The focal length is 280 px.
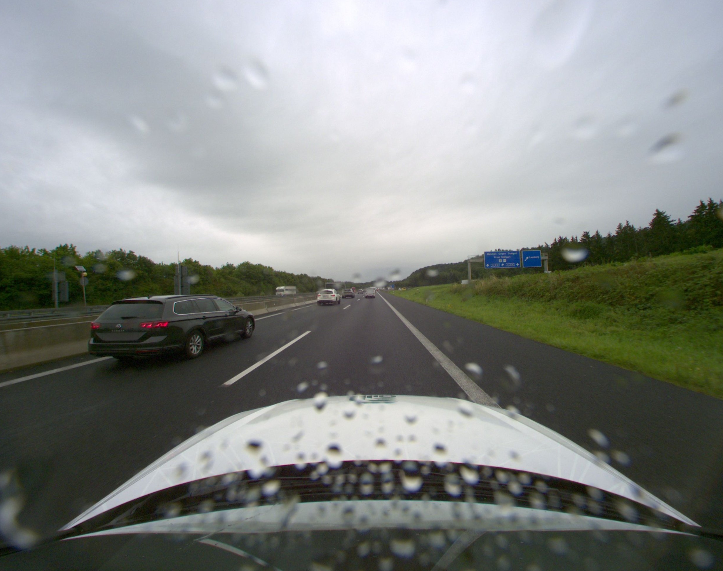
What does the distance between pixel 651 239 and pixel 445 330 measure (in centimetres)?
10137

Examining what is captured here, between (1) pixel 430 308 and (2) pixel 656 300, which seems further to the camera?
(1) pixel 430 308

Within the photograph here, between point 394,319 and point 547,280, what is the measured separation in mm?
9994

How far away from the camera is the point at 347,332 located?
10036 mm

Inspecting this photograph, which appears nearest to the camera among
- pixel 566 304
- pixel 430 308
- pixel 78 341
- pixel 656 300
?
pixel 78 341

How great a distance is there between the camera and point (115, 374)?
551 centimetres

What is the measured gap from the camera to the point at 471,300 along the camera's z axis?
24.5 metres

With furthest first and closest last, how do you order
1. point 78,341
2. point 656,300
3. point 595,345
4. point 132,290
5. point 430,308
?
point 132,290
point 430,308
point 656,300
point 595,345
point 78,341

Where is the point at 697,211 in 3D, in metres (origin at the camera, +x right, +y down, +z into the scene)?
(82.20, -17.94, 67.42)

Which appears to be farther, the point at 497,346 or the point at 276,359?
the point at 497,346

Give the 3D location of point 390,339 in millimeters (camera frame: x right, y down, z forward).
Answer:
(913, 1630, 8633)

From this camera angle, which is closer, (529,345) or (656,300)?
(529,345)

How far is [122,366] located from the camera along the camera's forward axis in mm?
5842

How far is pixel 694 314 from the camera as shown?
782cm

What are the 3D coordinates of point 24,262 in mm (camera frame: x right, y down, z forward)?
(-56818, -3897, 49771)

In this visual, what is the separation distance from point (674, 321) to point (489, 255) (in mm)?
63635

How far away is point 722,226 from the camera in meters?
64.7

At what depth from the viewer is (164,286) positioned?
73.7 metres

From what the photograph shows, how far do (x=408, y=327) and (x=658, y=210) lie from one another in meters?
103

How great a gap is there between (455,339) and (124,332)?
766 cm

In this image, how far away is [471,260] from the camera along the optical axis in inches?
2661

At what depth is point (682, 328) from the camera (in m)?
7.54

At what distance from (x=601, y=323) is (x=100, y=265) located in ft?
258
